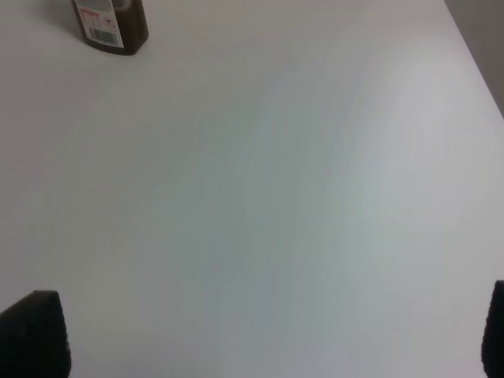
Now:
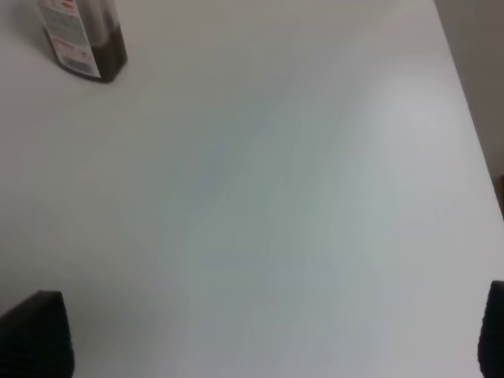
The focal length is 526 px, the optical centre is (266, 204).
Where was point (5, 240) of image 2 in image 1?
[34, 170]
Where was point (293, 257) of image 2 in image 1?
[306, 181]
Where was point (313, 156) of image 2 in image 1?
[321, 103]
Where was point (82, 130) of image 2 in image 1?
[106, 87]
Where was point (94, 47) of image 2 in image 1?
[118, 11]
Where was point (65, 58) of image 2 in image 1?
[91, 30]
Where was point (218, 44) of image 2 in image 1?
[229, 23]
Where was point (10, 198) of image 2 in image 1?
[39, 138]
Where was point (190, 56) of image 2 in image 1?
[203, 32]
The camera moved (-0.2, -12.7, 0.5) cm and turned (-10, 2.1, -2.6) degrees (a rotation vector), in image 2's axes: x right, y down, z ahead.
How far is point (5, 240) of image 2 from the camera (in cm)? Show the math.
Same point in image 1: (34, 170)
Lens distortion: small
Without the rotation = (34, 170) rotated by (10, -2.1, 2.6) degrees = (7, 63)
Disparity in y = 63 - 240 = -177 px
Pixels from centre = 63 - 204 = -141 px
Depth = (focal length × move down - pixels from centre × move ahead) / disparity = (526 × (-12.7) - (-141) × 0.5) / (-177) = (-6680.2 - (-70.5)) / (-177) = -6609.7 / (-177) = 37.3 cm
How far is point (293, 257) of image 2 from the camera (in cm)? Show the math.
Same point in image 1: (306, 181)
Lens distortion: small
Without the rotation = (306, 181) rotated by (10, -2.1, 2.6) degrees = (290, 89)
Disparity in y = 89 - 257 = -168 px
Pixels from centre = 89 - 204 = -115 px
Depth = (focal length × move down - pixels from centre × move ahead) / disparity = (526 × (-12.7) - (-115) × 0.5) / (-168) = (-6680.2 - (-57.5)) / (-168) = -6622.7 / (-168) = 39.4 cm
